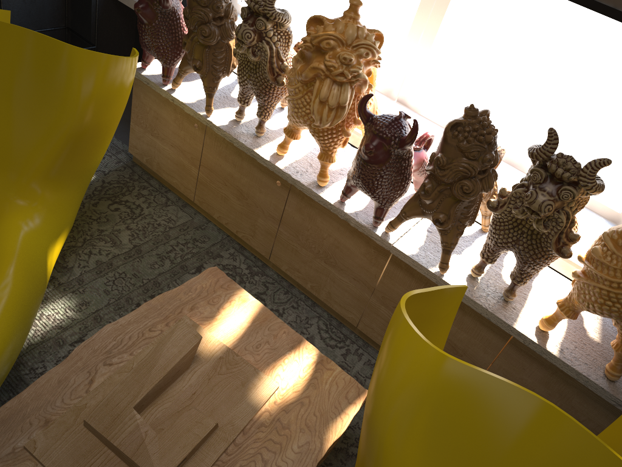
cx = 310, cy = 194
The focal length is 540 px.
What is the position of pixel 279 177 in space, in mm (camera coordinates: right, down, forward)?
(-120, -65, 2026)

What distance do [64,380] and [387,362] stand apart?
841 mm

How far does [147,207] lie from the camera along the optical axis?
2.39m

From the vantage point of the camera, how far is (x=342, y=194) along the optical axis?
187 centimetres

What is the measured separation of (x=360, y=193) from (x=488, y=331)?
635 millimetres

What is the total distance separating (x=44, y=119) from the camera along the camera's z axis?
63.3 inches

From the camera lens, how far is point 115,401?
1280mm

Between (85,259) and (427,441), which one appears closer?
(427,441)

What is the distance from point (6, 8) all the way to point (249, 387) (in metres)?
2.34

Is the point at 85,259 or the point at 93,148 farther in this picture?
the point at 85,259

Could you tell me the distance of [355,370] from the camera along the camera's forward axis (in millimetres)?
1982

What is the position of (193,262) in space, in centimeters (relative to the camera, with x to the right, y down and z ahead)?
(-48, 28, 220)

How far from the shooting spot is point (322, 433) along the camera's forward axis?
1.42 meters

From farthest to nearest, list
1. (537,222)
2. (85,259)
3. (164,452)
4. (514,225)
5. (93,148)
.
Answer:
(85,259) → (93,148) → (514,225) → (537,222) → (164,452)

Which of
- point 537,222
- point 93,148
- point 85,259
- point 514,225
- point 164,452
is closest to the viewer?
point 164,452

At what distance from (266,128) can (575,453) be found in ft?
5.08

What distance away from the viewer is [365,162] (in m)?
1.67

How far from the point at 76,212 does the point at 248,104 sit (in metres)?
0.74

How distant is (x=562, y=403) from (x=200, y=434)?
1.10 meters

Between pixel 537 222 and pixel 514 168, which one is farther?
pixel 514 168

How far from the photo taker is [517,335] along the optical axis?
1.61 meters

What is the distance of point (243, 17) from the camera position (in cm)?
180

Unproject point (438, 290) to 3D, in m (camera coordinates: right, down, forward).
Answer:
(0.30, 0.23, 1.27)
